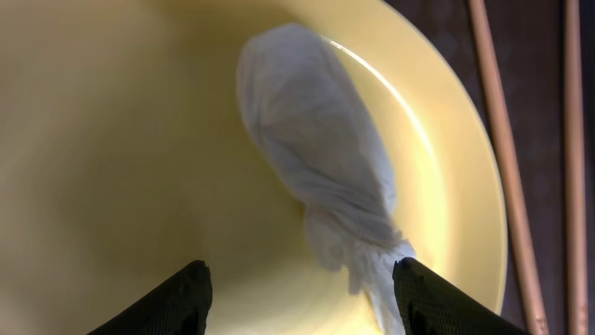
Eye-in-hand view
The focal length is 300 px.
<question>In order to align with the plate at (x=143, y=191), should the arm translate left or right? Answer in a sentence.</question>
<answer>Aligning the TCP with the plate at (x=143, y=191) requires a shift to the left.</answer>
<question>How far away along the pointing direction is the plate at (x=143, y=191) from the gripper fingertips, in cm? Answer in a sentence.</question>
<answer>The remaining forward travel before the fingers are even with the plate at (x=143, y=191) is 1.2 centimetres.</answer>
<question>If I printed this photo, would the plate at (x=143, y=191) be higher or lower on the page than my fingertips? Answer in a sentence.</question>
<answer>The plate at (x=143, y=191) is higher in the photo.</answer>
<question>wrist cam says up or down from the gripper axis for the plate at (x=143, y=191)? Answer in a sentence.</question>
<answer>In the camera picture, the vertical way to aim at the plate at (x=143, y=191) is up.</answer>
